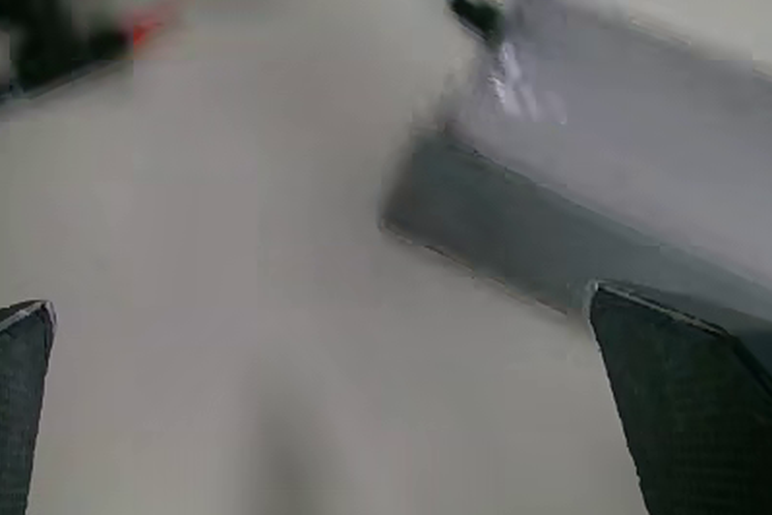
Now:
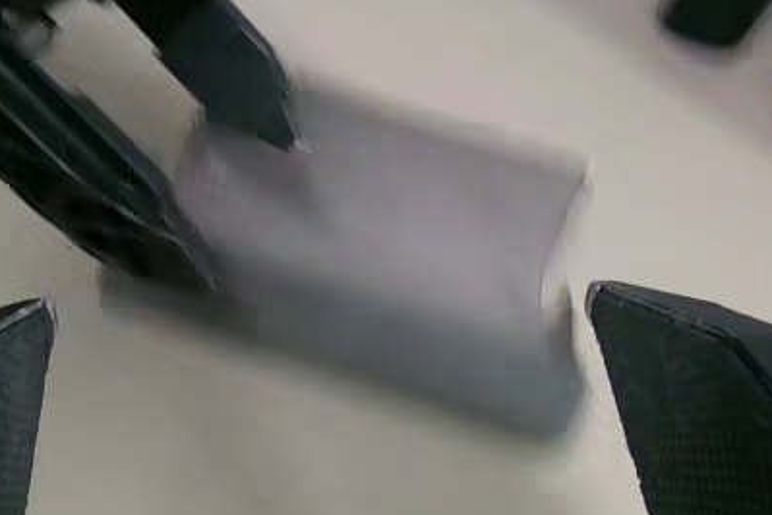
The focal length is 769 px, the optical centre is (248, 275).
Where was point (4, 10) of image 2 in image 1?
moved
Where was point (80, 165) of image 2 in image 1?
moved
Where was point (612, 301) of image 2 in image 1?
on the gripper
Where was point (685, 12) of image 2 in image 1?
out of view
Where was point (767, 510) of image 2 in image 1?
on the gripper
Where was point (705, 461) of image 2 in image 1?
on the gripper
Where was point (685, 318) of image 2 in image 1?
on the gripper
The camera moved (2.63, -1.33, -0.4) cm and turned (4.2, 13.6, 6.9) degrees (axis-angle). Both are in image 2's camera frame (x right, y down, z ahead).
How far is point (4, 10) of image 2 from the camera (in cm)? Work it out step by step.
In image 1: it moved, so can't triangulate
Depth ≈ 17.4 cm
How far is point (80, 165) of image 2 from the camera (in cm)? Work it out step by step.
In image 1: it moved, so can't triangulate
Depth ≈ 17.4 cm
